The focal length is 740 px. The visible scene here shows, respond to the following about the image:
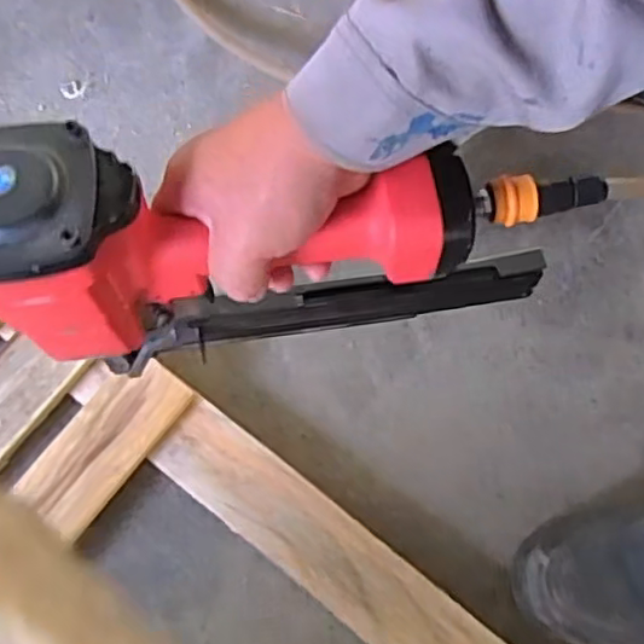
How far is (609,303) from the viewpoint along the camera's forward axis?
0.636 m

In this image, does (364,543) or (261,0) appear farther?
(261,0)

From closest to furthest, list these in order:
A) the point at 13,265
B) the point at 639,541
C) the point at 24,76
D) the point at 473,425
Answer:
the point at 13,265 → the point at 639,541 → the point at 473,425 → the point at 24,76

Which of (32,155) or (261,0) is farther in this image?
(261,0)

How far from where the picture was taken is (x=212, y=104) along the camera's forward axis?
0.675 meters

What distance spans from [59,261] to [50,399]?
0.282 meters

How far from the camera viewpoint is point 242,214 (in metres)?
0.349

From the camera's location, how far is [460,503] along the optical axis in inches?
23.38

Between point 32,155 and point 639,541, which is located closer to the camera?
point 32,155

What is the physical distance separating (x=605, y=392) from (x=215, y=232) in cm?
39.6

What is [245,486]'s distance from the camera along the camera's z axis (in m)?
0.575

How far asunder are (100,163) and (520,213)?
0.220 m

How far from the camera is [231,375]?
0.612 meters

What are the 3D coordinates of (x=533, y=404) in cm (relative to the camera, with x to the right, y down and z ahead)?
(17.2, 6.5, 61.2)

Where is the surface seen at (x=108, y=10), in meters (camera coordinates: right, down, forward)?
(-0.206, -0.301, 0.694)

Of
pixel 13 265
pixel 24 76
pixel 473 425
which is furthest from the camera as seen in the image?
pixel 24 76

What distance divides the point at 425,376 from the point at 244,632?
0.240 meters

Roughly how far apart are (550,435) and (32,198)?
44.2 centimetres

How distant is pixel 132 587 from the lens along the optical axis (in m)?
0.586

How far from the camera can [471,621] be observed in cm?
56.1

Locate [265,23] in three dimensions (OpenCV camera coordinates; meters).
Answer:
(-0.055, -0.292, 0.704)

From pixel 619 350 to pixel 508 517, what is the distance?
168mm

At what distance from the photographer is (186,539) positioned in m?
0.593
